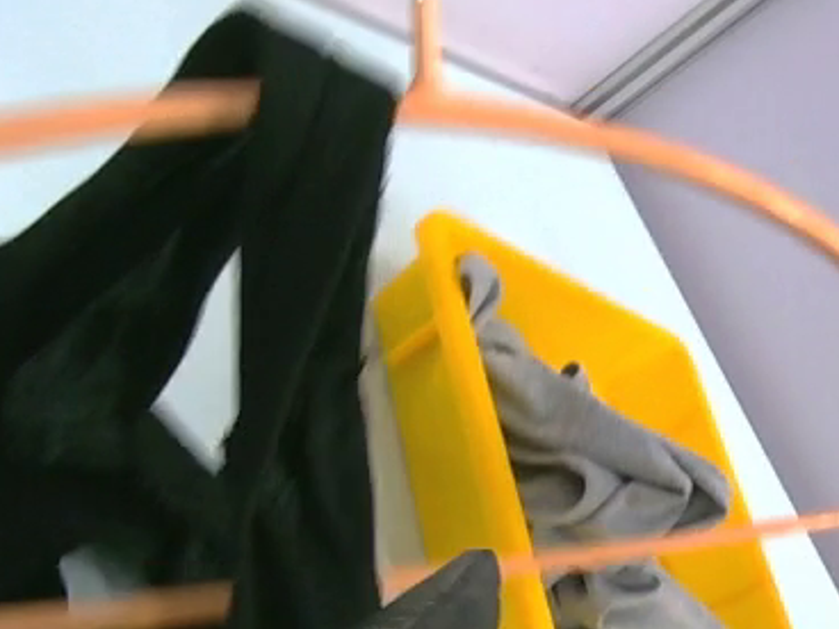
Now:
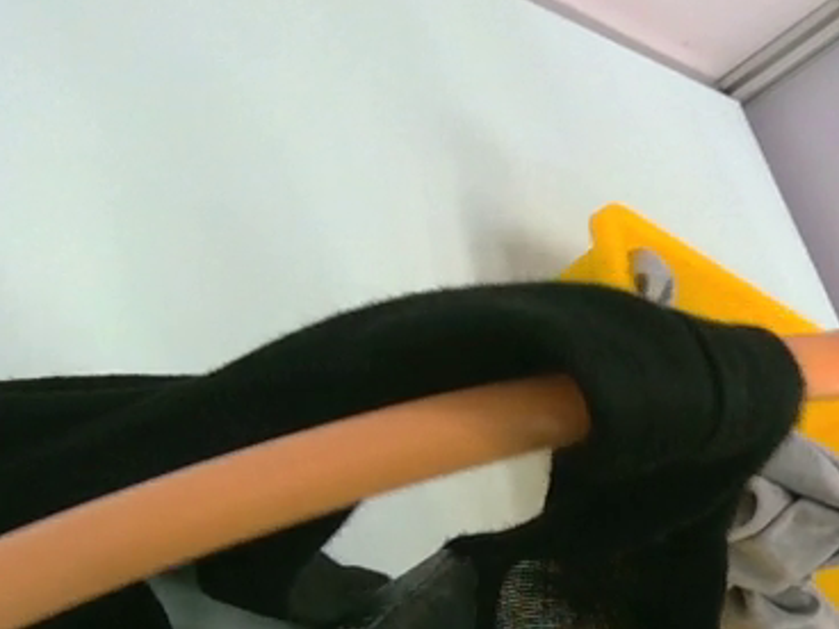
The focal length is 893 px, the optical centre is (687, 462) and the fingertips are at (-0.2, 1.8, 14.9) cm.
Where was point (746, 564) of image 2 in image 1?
[581, 547]
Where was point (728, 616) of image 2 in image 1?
[565, 598]
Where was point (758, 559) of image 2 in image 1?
[592, 541]
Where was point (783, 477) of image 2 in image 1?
[610, 460]
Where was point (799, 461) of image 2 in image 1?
[625, 443]
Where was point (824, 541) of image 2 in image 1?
[657, 520]
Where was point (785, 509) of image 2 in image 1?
[616, 491]
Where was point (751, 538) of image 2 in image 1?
[583, 522]
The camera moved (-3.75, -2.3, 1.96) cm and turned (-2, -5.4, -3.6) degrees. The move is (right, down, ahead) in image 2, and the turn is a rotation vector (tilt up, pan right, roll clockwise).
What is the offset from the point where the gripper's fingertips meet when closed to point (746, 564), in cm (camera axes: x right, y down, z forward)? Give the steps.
Match in image 1: (581, 547)
Lens distortion: small
Without the rotation = (581, 547) rotated by (2, 5.4, 3.6) degrees = (662, 511)
Disparity in x = 662 − 746 = -84 px
Pixels from centre = 662 − 687 = -25 px
Depth = (focal length × move right − pixels from centre × move ahead) ÷ disparity = (893 × (-3.75) − (-25) × 1.96) ÷ (-84) = (-3348.75 − (-49)) ÷ (-84) = -3299.75 ÷ (-84) = 39.3 cm
Right of the camera = (x − centre x) × depth ÷ focal length = (746 − 687) × 39.3 ÷ 893 = 2.6 cm
Down from the camera = (y − centre y) × depth ÷ focal length = (564 − 462) × 39.3 ÷ 893 = 4.5 cm
Offset = (right, down, depth) − fingertips = (2.6, 4.5, 39.3) − (-0.2, 1.8, 14.9) = (2.8, 2.7, 24.4) cm
Would closing now pinch that exact spot? no
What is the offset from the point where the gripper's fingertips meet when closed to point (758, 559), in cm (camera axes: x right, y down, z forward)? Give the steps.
Match in image 1: (592, 541)
Lens distortion: small
Without the rotation = (592, 541) rotated by (2, 5.4, 3.6) degrees = (673, 506)
Disparity in x = 673 − 758 = -85 px
Pixels from centre = 673 − 687 = -14 px
Depth = (focal length × move right − pixels from centre × move ahead) ÷ disparity = (893 × (-3.75) − (-14) × 1.96) ÷ (-85) = (-3348.75 − (-27.44)) ÷ (-85) = -3321.31 ÷ (-85) = 39.1 cm
Right of the camera = (x − centre x) × depth ÷ focal length = (758 − 687) × 39.1 ÷ 893 = 3.1 cm
Down from the camera = (y − centre y) × depth ÷ focal length = (559 − 462) × 39.1 ÷ 893 = 4.2 cm
Offset = (right, down, depth) − fingertips = (3.1, 4.2, 39.1) − (-0.2, 1.8, 14.9) = (3.3, 2.4, 24.2) cm
Would closing now pinch that exact spot? no
